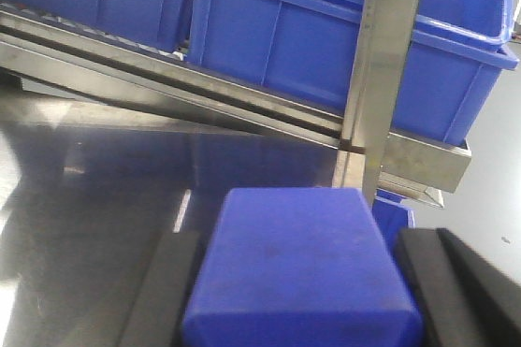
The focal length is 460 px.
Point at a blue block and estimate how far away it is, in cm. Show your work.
Pixel: (300, 291)
Edges: (197, 281), (402, 281)
Apparent span = 402 − 197 = 205 px
Real span ≈ 3.7 cm
Depth = focal length × real span ÷ apparent span = 460 × 3.7 ÷ 205 = 8.3 cm
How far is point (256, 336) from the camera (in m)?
0.077
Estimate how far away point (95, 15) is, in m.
0.736
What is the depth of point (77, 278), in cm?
38.3
